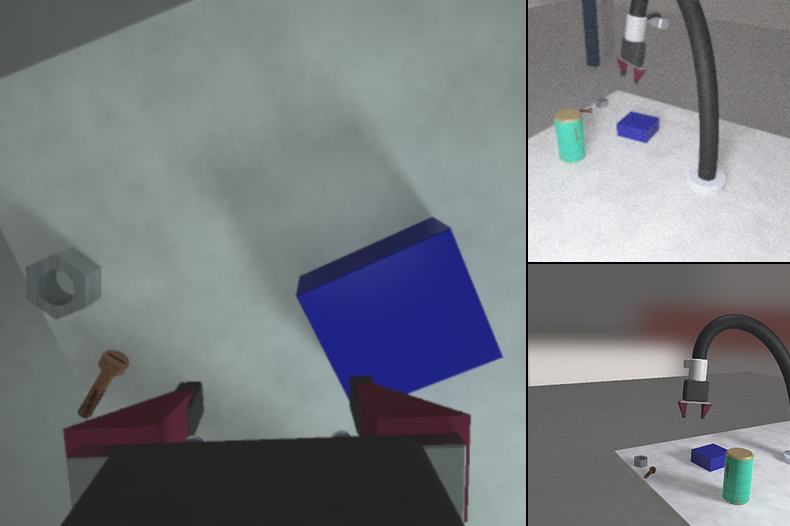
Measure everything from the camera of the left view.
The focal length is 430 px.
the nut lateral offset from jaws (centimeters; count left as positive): 15.5
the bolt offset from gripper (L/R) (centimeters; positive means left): 11.6
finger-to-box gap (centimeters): 11.6
